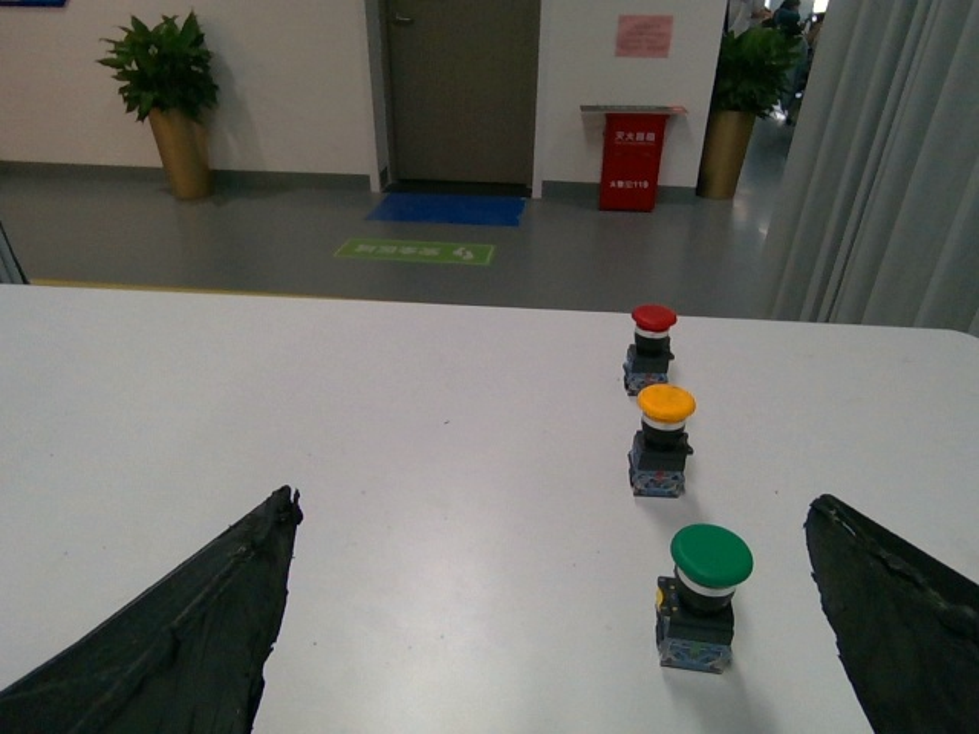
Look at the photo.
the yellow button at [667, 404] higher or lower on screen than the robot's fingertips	higher
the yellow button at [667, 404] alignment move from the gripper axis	4.2 in to the right and 5.7 in down
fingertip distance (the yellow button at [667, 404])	12.4 in
